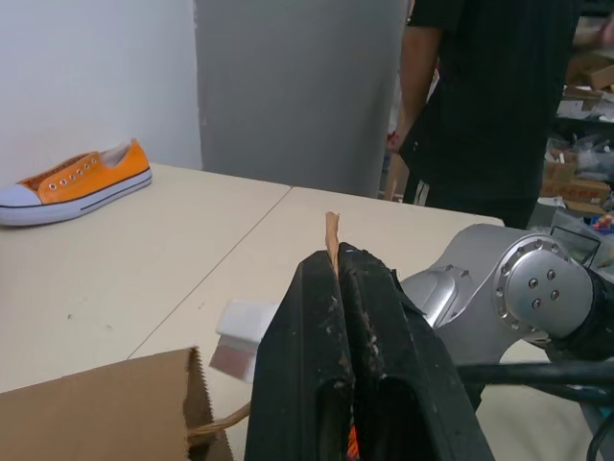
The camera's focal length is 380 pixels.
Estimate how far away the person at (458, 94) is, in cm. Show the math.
Actual size ~ 37.3 cm
Edge pixels: (400, 81), (555, 116)
Size in the image = sqrt((555 - 400)**2 + (116 - 81)**2) = 159 px
Distance from the camera = focal length * actual size / size in the image = 380 * 37.3 / 159 = 89.1 cm
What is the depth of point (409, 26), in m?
0.859
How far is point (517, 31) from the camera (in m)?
0.834
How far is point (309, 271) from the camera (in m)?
0.080
